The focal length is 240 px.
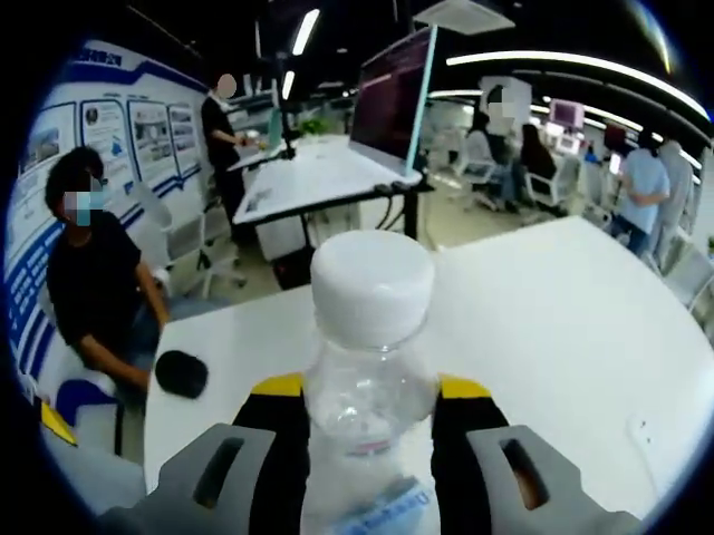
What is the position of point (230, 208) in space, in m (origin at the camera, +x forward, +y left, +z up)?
(1.810, 1.243, 0.567)

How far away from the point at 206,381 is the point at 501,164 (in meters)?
2.96

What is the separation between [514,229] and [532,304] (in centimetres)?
221.8

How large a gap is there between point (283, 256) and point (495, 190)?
2359 mm

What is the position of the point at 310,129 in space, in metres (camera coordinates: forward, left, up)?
(2.178, 0.629, 1.546)

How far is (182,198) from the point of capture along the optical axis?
7.179ft

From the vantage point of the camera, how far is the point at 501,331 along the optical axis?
0.27 m

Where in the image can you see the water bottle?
(368, 379)

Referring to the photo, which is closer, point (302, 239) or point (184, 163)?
point (302, 239)

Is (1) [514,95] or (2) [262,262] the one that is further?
(1) [514,95]

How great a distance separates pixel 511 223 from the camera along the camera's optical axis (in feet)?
7.10

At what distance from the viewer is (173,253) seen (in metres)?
1.09

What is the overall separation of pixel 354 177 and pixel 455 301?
23.5 cm

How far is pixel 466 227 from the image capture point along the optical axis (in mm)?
2100

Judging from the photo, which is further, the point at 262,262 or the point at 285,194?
the point at 262,262

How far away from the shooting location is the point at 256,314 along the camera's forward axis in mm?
318

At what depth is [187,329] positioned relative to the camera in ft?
0.95

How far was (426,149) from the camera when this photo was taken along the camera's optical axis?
12.638 ft
